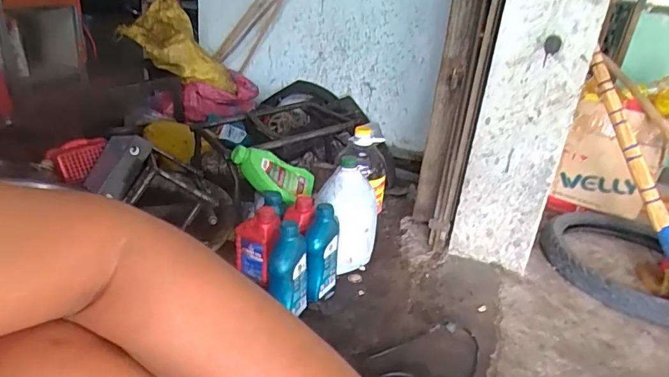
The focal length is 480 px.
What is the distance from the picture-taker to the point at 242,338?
0.289m

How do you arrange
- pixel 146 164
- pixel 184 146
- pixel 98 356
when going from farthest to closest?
pixel 184 146 → pixel 146 164 → pixel 98 356

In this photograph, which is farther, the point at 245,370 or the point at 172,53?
the point at 172,53

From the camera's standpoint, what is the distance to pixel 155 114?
5.911ft

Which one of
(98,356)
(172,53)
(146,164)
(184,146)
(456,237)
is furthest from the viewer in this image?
(172,53)

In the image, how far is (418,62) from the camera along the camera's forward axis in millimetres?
1854

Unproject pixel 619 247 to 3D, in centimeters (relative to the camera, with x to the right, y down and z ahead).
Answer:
(90.0, 18.7, 150.1)

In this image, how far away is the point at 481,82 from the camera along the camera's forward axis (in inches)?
47.16

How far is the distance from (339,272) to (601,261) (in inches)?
32.62

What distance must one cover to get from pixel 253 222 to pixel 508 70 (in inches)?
28.11

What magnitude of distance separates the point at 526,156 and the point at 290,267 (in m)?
0.660

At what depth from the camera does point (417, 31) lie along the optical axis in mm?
1758

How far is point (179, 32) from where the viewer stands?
1785 millimetres

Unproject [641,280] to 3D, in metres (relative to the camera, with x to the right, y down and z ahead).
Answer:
(0.898, 0.268, 1.390)

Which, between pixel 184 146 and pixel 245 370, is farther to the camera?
pixel 184 146

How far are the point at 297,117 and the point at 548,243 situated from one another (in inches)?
39.51

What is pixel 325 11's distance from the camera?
1947 mm

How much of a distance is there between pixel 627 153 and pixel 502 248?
0.424 meters

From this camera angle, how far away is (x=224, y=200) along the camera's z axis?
4.277 feet

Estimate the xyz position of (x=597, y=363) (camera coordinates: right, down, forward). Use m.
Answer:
(0.588, 0.390, 1.060)

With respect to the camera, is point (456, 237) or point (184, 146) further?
point (184, 146)

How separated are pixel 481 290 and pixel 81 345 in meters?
1.105

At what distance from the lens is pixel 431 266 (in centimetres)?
133.6
